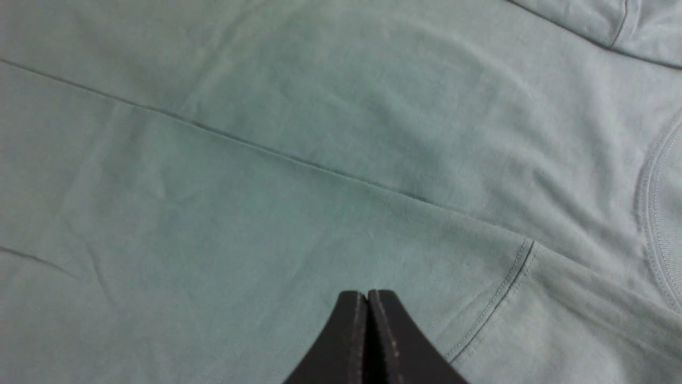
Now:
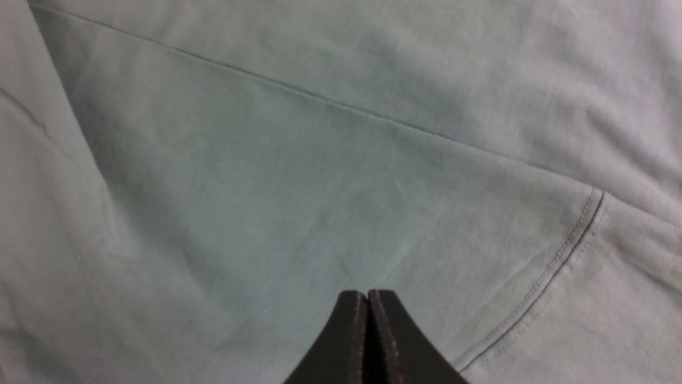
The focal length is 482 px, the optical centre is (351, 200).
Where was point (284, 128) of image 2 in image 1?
[278, 186]
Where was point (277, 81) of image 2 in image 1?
[273, 148]
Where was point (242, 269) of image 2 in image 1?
[240, 303]
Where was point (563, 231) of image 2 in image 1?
[502, 272]
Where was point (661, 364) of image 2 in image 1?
[581, 380]
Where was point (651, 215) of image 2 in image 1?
[568, 260]
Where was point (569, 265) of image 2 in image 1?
[507, 300]
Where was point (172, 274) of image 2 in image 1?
[180, 308]
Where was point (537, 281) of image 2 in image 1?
[482, 313]
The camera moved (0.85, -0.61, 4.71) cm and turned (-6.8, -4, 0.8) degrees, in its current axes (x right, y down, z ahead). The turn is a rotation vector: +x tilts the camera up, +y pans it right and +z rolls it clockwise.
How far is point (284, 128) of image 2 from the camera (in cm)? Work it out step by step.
Same point in image 1: (278, 186)
Lens distortion: small
Without the rotation = (278, 186) rotated by (6.8, 4, -0.8) degrees = (311, 129)
Disparity in x = 311 - 284 = 27 px
Pixels from centre = 311 - 351 = -40 px
Depth = (focal length * move right - pixels from centre * move ahead) / disparity = (482 * 0.85 - (-40) * 4.71) / 27 = (409.7 - (-188.4)) / 27 = 598.1 / 27 = 22.2 cm
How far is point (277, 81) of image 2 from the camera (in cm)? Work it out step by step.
Same point in image 1: (273, 148)
Lens distortion: small
Without the rotation = (273, 148) rotated by (6.8, 4, -0.8) degrees = (305, 91)
Disparity in x = 305 - 277 = 28 px
Pixels from centre = 305 - 351 = -46 px
Depth = (focal length * move right - pixels from centre * move ahead) / disparity = (482 * 0.85 - (-46) * 4.71) / 28 = (409.7 - (-216.66)) / 28 = 626.36 / 28 = 22.4 cm
